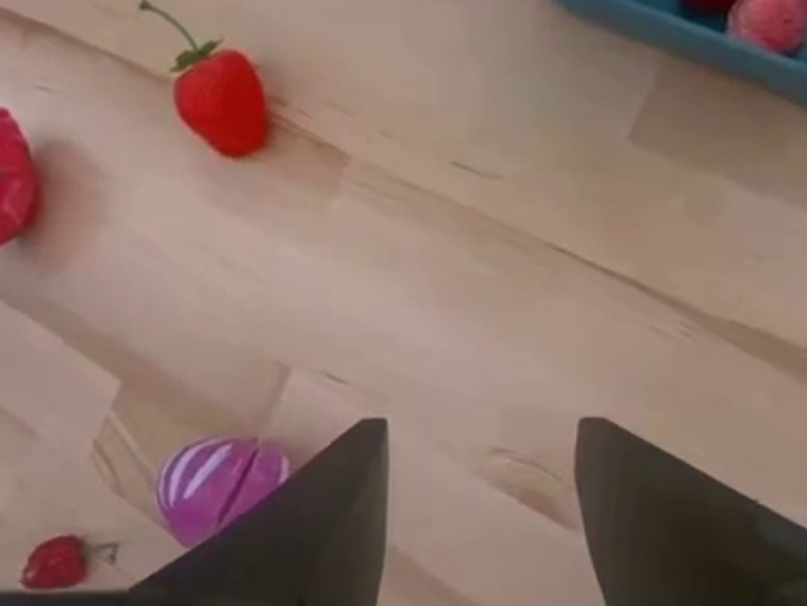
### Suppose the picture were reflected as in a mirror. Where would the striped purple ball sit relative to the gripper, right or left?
right

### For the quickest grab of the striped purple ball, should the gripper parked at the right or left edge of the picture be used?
left

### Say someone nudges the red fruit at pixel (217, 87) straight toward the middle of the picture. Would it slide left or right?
right

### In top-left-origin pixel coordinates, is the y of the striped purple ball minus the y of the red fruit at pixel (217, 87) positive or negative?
positive

